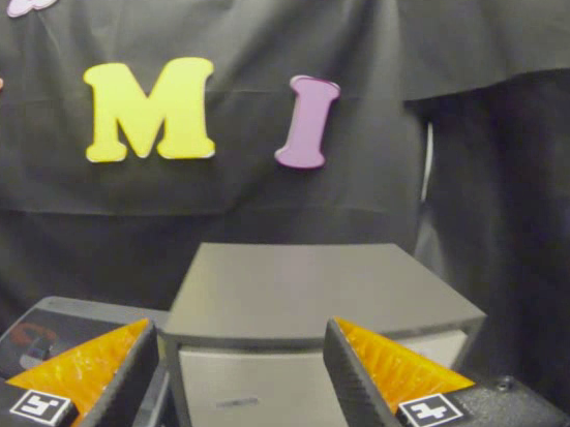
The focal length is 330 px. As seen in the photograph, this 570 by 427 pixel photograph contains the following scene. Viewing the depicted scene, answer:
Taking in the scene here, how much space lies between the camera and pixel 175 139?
32.35 inches

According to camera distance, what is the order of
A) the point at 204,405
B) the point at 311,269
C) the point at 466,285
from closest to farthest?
the point at 204,405 → the point at 311,269 → the point at 466,285

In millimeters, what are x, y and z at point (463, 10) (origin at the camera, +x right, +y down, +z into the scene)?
(421, -502, 521)

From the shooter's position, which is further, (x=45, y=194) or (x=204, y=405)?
(x=45, y=194)

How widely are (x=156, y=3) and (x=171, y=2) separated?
1.66 inches

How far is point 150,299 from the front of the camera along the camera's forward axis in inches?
36.79

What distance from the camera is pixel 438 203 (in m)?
0.876

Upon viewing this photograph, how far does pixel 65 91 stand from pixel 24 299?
0.812m

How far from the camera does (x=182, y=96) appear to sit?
794mm

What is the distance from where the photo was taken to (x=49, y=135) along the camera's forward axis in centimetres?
74.2

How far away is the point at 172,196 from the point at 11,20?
35.14 inches

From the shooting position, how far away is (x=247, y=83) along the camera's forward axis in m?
0.823

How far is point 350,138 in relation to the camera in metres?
0.917

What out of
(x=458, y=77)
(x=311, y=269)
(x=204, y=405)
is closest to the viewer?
(x=204, y=405)

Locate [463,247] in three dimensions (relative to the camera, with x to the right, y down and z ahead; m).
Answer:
(0.468, 0.107, 0.775)

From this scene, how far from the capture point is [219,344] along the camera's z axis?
0.974 feet

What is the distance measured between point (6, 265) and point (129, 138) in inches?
26.63

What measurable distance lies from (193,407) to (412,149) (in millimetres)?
854

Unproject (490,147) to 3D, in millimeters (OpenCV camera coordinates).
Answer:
(479, -163, 645)

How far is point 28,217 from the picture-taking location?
791 millimetres

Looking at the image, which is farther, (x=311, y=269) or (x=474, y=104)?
(x=474, y=104)

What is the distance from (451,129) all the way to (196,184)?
0.706 m
